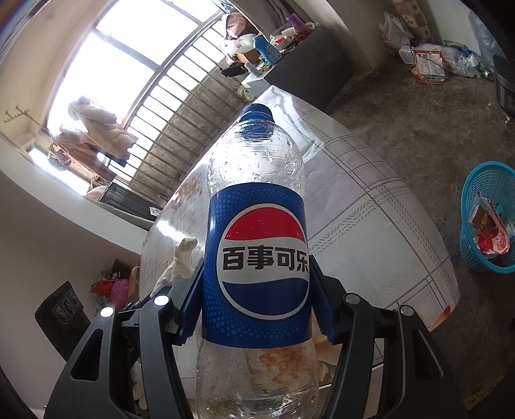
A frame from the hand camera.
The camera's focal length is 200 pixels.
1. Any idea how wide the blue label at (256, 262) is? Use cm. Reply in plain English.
The breadth of the blue label at (256, 262) is about 5.3 centimeters.
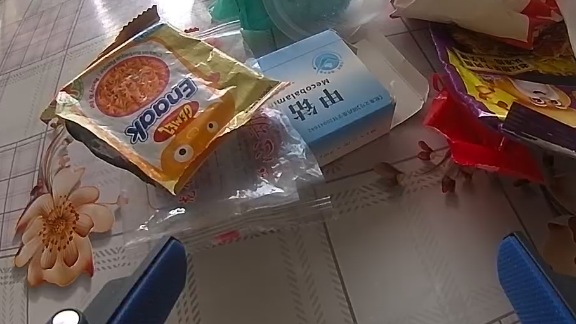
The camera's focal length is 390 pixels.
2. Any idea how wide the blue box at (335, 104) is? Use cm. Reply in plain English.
The breadth of the blue box at (335, 104) is about 7.6 centimeters.
